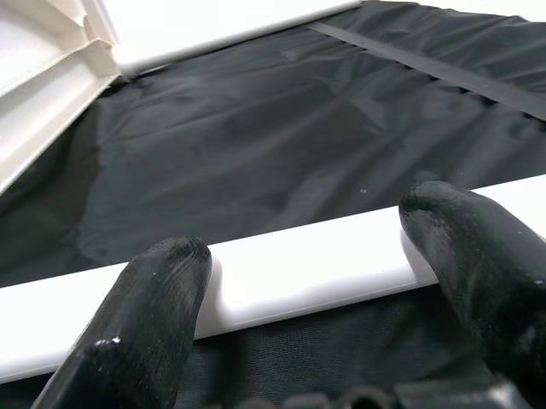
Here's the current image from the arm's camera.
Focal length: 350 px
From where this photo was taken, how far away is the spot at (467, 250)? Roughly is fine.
Approx. 0.07 m

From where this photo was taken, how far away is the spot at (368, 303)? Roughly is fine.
Approx. 0.12 m

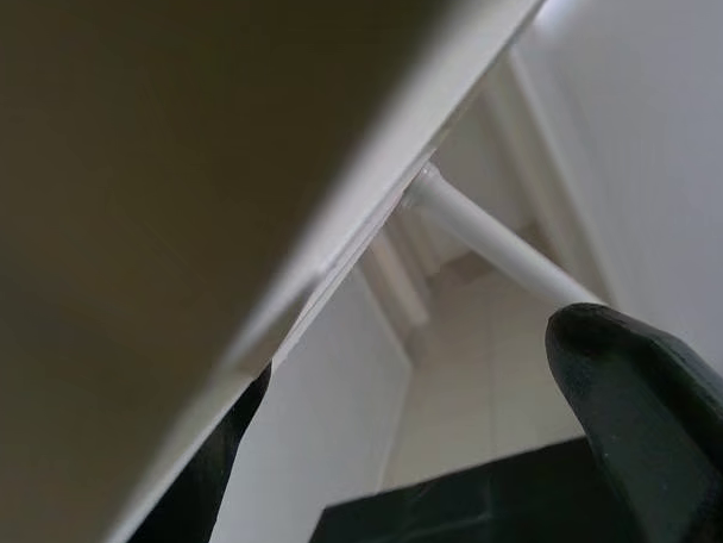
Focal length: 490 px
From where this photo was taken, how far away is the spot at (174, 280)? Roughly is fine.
Approx. 0.06 m

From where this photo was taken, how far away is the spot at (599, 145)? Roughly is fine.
Approx. 0.82 m

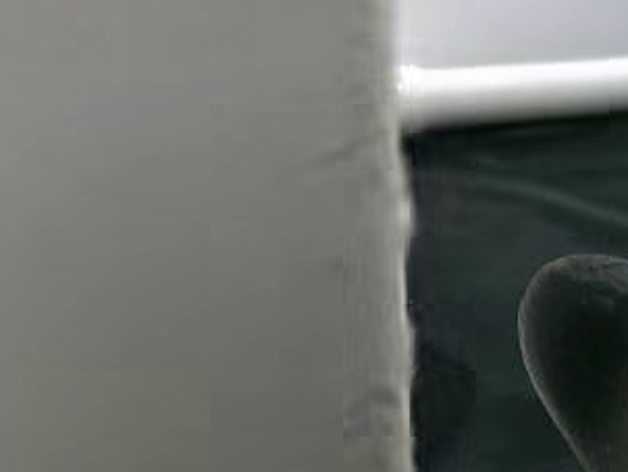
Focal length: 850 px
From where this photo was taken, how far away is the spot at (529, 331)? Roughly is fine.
Approx. 0.11 m

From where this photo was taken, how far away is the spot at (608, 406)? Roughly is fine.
Approx. 0.09 m

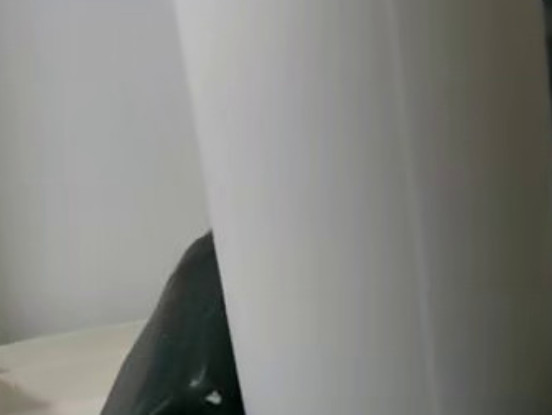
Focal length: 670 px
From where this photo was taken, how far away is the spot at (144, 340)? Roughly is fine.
Approx. 0.07 m

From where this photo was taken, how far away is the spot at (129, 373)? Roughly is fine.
Approx. 0.07 m

